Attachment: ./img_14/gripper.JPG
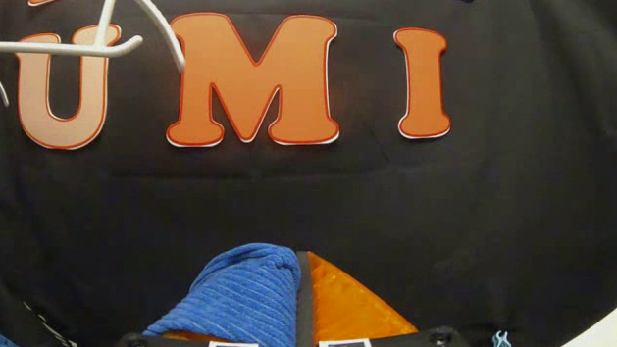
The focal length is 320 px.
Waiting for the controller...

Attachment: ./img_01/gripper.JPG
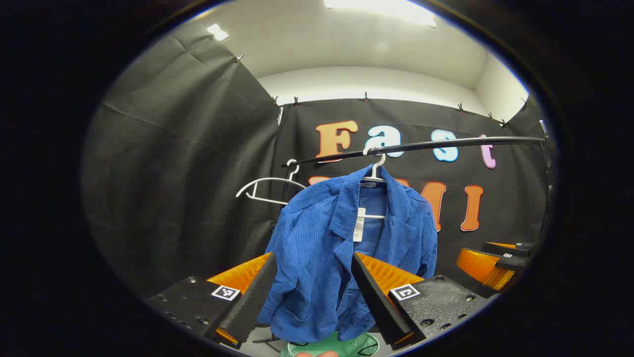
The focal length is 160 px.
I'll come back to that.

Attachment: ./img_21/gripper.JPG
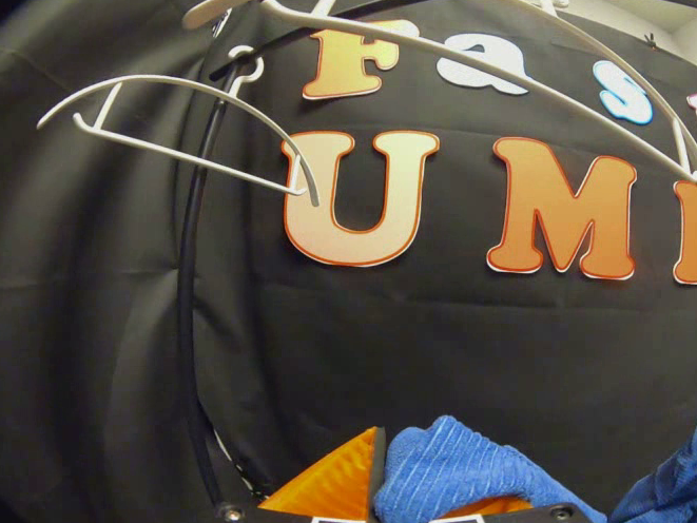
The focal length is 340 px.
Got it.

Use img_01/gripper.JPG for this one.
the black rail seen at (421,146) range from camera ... 27.8 centimeters
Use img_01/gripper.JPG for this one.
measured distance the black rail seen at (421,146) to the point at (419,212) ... 17.9 centimeters
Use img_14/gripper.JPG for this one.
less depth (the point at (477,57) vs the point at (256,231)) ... the point at (256,231)
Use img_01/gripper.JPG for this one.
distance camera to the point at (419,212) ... 31.7 centimeters
